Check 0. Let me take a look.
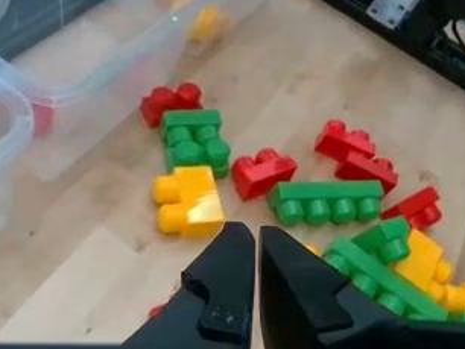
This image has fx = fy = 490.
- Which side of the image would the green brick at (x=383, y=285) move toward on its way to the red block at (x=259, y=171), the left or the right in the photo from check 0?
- Left
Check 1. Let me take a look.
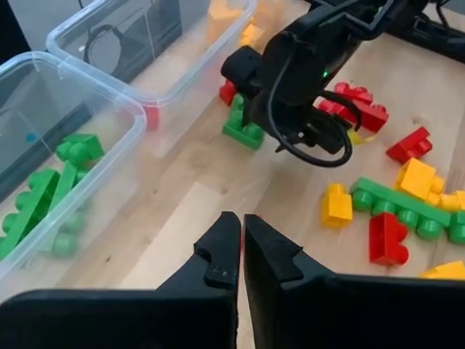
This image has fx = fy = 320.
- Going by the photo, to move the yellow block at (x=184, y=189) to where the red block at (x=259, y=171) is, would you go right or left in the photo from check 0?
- Right
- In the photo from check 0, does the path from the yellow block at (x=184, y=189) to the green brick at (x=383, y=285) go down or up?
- Down
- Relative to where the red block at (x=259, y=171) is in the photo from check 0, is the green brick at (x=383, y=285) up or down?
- Down
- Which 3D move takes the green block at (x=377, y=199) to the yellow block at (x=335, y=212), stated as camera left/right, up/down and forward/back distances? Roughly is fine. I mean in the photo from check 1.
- Left by 0.07m, down by 0.02m, back by 0.02m
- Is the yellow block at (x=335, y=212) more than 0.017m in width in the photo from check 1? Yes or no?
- Yes
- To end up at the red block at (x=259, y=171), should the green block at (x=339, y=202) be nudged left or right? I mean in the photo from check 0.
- Left
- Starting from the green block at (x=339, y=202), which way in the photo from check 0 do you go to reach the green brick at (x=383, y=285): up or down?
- Down
